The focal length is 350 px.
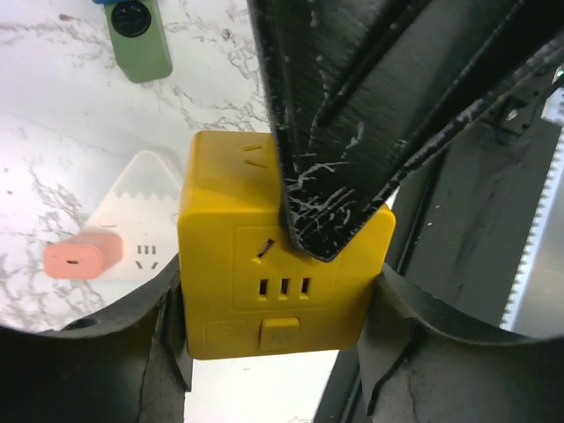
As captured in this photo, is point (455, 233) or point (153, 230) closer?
point (153, 230)

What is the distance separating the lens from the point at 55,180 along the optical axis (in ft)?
1.099

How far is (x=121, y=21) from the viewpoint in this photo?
1.049 ft

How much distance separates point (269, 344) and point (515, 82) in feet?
0.302

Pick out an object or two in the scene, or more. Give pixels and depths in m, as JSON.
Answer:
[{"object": "white power strip", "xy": [132, 207], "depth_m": 0.298}, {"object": "salmon-pink block", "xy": [84, 256], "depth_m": 0.259}, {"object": "cube", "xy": [264, 291], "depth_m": 0.100}]

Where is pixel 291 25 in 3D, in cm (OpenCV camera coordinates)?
(0.1, -3.3, 6.1)

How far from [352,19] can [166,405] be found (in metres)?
0.083

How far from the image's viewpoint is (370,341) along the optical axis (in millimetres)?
84

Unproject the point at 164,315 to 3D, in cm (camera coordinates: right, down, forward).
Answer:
(-2.8, 2.3, 7.9)

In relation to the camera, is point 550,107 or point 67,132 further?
point 550,107

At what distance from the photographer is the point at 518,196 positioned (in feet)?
1.202

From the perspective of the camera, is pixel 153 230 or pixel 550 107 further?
pixel 550 107

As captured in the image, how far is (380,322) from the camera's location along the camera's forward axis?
7.5 cm

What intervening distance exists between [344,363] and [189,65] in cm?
34.0

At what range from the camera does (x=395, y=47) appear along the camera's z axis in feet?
0.211

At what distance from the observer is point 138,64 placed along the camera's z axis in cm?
32.1

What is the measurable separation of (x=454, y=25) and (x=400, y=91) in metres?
0.014

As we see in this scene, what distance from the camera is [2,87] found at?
0.338 meters
